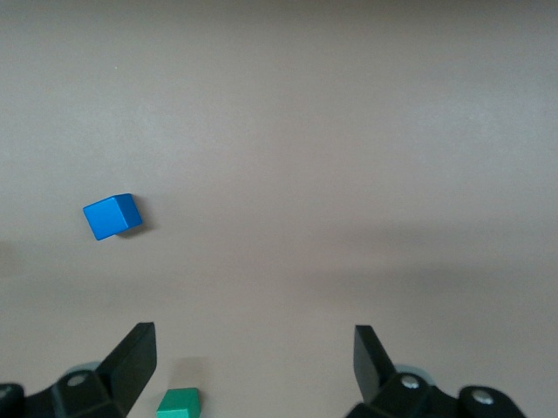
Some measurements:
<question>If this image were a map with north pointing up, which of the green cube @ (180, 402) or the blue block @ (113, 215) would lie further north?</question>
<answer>The blue block.</answer>
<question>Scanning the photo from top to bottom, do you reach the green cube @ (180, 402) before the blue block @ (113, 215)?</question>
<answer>No.</answer>
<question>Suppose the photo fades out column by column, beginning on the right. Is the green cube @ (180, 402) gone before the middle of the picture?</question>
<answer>No.</answer>
